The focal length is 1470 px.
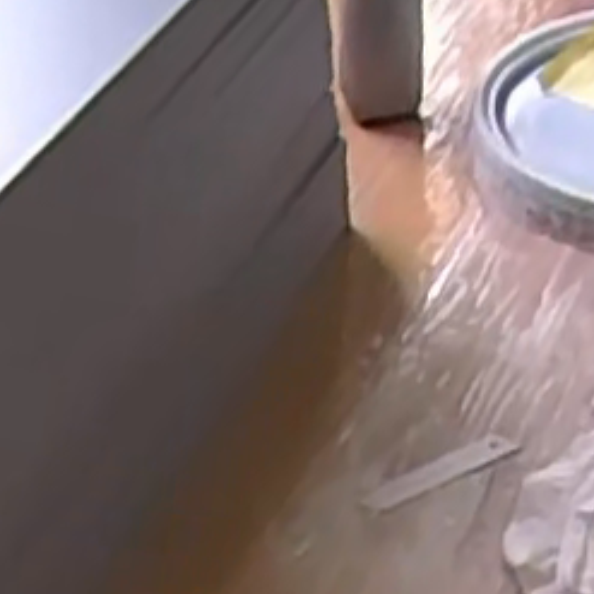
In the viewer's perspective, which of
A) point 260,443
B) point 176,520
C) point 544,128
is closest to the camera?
point 176,520

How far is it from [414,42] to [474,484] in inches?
21.79

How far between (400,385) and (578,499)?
0.167 m

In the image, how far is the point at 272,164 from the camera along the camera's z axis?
3.132ft

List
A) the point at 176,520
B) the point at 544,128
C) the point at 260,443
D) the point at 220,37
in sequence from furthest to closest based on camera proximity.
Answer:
the point at 544,128, the point at 260,443, the point at 176,520, the point at 220,37

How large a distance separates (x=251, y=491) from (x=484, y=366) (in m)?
0.180

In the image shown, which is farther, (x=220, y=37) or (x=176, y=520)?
(x=176, y=520)

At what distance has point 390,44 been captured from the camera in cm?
126.1

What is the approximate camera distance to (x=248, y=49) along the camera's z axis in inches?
33.65

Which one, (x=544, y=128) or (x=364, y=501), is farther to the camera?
(x=544, y=128)

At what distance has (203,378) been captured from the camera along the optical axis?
0.972 metres

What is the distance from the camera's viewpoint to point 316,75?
3.187ft

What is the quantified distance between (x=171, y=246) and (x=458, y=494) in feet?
0.753

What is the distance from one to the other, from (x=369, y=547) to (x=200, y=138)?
0.257m

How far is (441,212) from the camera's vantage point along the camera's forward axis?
110.2 cm

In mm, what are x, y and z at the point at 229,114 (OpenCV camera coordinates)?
(-40, -107, 877)

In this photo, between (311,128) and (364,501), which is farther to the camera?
(311,128)

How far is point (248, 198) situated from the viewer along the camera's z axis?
94.5 centimetres

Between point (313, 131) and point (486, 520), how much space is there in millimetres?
308

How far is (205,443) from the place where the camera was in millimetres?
979

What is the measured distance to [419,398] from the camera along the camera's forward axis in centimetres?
90.8

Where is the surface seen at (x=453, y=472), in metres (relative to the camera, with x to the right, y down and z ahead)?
(0.092, 0.103, 0.855)

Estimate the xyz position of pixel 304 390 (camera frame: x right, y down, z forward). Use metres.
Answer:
(0.005, 0.067, 1.040)
